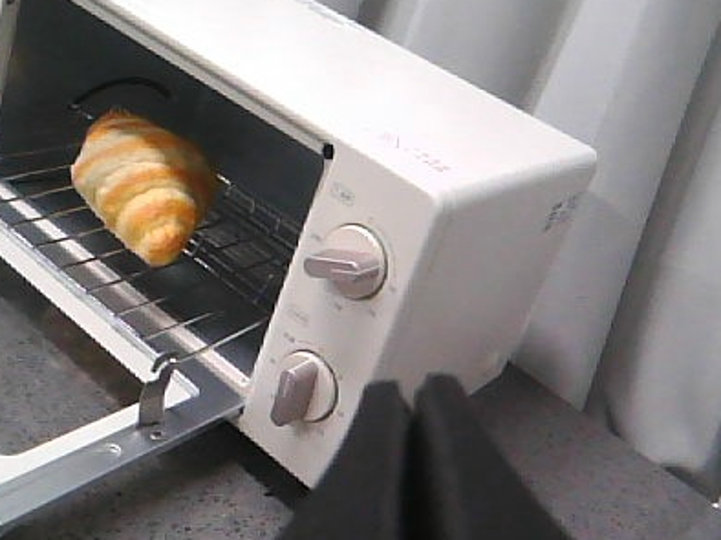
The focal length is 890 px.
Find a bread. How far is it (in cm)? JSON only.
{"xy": [143, 176], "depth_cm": 51.7}
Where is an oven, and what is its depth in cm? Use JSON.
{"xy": [379, 235], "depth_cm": 42.3}
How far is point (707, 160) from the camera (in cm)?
66.8
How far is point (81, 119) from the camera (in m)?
0.644
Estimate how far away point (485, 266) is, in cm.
49.0
